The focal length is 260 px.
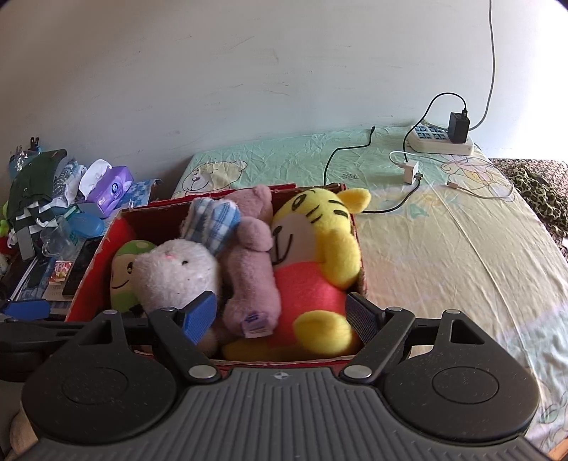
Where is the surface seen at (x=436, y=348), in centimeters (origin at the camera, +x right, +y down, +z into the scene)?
(4.4, 3.4, 6.1)

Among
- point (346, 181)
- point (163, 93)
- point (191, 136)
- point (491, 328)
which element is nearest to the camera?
point (491, 328)

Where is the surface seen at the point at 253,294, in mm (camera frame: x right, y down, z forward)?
(-21, 46, 188)

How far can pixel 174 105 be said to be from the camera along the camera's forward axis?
585 mm

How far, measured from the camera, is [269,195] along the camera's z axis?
0.855 ft

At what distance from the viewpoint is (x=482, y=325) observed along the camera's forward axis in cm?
24.7

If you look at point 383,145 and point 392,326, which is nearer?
point 392,326

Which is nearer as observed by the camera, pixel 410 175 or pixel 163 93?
pixel 410 175

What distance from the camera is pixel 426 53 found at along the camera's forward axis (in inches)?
19.14

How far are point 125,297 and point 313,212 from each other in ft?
0.689

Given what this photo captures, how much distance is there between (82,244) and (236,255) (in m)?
0.515

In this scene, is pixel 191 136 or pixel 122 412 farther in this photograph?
pixel 191 136

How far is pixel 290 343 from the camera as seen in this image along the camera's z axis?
0.179m

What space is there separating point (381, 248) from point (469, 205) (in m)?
0.211

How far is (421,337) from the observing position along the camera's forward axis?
0.081 m

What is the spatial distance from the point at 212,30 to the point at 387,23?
0.409 meters

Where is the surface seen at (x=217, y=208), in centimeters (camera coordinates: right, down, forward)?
(-5.5, -1.9, 21.7)

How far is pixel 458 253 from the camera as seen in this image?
0.332 metres

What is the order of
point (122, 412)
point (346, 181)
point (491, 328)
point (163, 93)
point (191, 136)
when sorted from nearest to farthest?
point (122, 412)
point (491, 328)
point (346, 181)
point (163, 93)
point (191, 136)

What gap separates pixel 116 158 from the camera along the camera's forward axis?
67.3 cm

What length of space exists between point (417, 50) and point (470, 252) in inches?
20.12

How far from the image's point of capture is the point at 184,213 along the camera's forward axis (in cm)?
30.5

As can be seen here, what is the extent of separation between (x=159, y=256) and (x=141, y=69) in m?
0.586
